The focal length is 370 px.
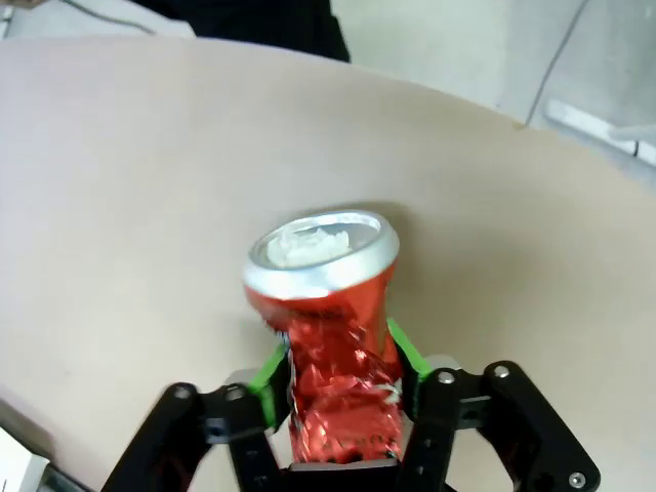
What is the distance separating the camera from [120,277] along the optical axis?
0.172 meters

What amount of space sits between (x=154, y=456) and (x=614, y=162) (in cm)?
19.8

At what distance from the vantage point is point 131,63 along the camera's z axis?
0.147m

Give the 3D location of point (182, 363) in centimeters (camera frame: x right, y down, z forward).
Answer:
(-7.4, 5.7, 17.7)

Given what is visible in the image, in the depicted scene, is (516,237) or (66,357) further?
(66,357)

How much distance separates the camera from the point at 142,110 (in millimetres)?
152

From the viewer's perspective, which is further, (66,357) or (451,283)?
(66,357)

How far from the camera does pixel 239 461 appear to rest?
0.266ft

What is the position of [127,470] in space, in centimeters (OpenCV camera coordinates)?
(-4.9, 5.3, 7.1)

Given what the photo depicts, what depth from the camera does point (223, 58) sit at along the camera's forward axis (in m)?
0.142

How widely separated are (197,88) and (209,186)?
0.044 metres

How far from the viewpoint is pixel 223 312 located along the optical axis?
6.55 inches

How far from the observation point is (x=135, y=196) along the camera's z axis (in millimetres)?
161

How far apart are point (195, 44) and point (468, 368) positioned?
0.626ft

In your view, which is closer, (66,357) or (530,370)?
(530,370)

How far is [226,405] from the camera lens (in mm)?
101

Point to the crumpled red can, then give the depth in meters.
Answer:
[331, 339], 0.110 meters

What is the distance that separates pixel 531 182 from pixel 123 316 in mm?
205
